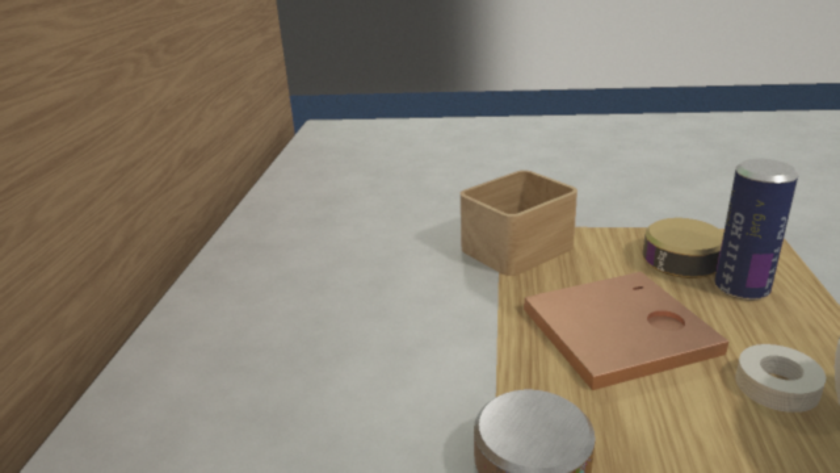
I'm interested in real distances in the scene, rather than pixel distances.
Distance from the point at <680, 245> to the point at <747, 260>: 7 centimetres
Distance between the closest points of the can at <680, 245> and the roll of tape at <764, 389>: 14 centimetres
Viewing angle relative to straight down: 63°
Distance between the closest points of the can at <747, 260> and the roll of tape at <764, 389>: 10 centimetres
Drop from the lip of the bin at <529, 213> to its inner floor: 7 centimetres
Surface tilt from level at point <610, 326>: 0°
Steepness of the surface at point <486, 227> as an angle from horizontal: 90°
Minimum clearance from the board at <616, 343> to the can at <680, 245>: 3 centimetres
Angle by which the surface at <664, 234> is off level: 1°
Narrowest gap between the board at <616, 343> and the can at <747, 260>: 6 centimetres
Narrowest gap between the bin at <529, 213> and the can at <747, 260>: 16 centimetres
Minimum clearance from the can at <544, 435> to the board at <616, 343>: 5 centimetres
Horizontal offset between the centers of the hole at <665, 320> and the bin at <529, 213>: 21 centimetres
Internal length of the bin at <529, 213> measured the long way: 10 centimetres
